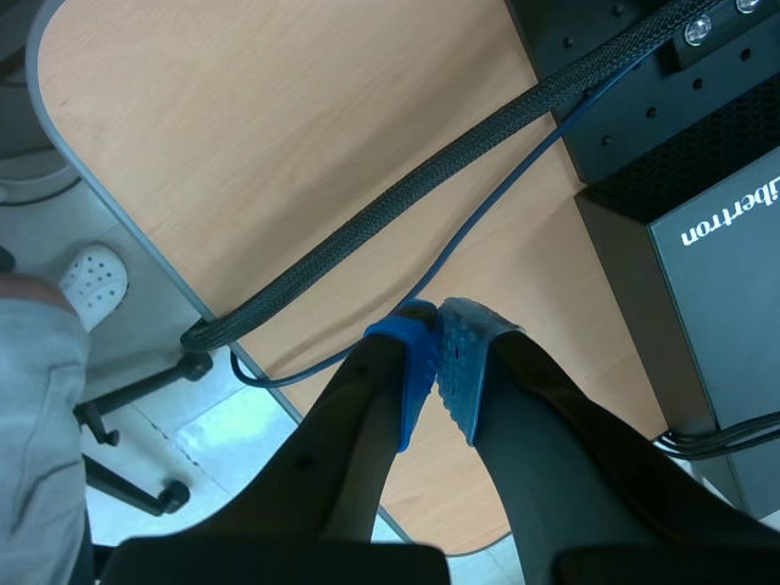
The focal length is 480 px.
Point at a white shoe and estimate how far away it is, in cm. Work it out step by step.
Position in the image: (93, 285)
Opposite edges: (73, 260), (115, 307)
Size in the image = √((115 - 73)² + (307 - 260)²) = 63 px
Physical size ≈ 11.4 cm
Depth = focal length × physical size / size in the image = 480 × 11.4 / 63 = 86.9 cm
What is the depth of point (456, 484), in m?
0.368
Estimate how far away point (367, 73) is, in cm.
25.4
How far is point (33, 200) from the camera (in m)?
0.886
